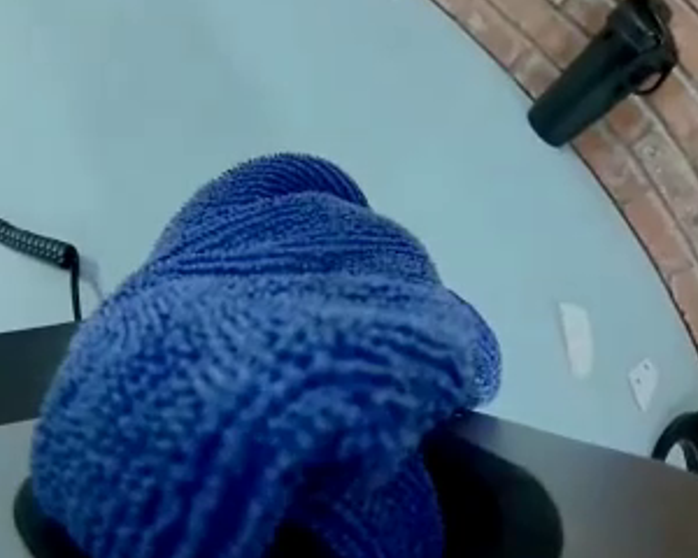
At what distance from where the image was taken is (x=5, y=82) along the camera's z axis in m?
0.177

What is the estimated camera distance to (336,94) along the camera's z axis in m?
0.299

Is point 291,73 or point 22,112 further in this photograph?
point 291,73

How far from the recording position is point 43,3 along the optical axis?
20.7cm

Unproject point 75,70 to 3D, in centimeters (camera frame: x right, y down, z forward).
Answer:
(-22.6, -16.7, 20.5)

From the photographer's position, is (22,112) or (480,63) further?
(480,63)

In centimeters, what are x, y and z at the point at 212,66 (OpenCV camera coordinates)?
(-11.7, -18.6, 25.8)

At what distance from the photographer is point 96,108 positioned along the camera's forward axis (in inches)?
8.09

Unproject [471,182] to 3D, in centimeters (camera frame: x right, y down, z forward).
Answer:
(11.8, -8.9, 32.6)

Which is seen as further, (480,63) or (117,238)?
(480,63)

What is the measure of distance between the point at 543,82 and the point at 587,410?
1.318ft

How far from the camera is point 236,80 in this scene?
10.31 inches

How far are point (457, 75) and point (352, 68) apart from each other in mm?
153

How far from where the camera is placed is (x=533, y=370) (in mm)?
283

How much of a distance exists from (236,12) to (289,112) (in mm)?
156

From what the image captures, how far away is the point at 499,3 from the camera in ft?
1.286

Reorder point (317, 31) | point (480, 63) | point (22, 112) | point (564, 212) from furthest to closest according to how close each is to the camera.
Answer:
point (480, 63), point (564, 212), point (317, 31), point (22, 112)

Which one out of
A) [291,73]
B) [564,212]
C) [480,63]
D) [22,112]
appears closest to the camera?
[22,112]

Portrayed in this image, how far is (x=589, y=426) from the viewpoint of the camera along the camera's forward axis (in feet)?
0.953

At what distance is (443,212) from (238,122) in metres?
0.187

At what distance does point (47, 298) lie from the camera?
0.537 feet

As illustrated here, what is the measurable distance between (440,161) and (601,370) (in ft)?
0.834

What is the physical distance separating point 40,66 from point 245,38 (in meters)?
0.196
